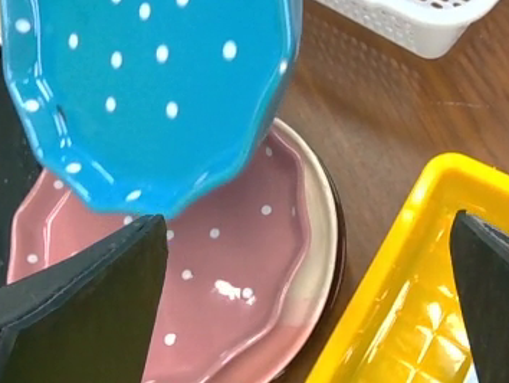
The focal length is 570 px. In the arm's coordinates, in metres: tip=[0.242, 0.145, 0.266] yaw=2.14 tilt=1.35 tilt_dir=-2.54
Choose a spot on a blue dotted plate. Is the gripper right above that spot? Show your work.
Blue dotted plate: pixel (151, 26)
Where the gripper would land: (358, 344)
Gap right in the image ≈ -0.087 m
Gap up in the image ≈ 0.131 m
Image right, in the arm's axes = (cos(yaw), sin(yaw)) = (cos(2.14), sin(2.14)) = (-0.539, 0.842)
Image up, in the arm's axes = (-sin(yaw), cos(yaw)) = (-0.842, -0.539)
Move = gap right × image right + gap up × image up = -0.087 × (-0.539, 0.842) + 0.131 × (-0.842, -0.539) = (-0.063, -0.144) m
New position = tip + move = (0.242, 0.145) + (-0.063, -0.144) = (0.179, 0.001) m
Distance to move = √((-0.063)² + (-0.144)²) = 0.157 m
Lined up (within 0.02 m)? 0.157 ≥ 0.02, so no
